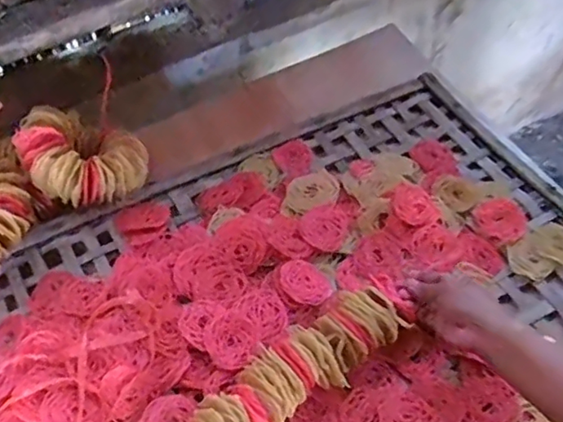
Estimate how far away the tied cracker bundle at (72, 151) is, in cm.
80.9
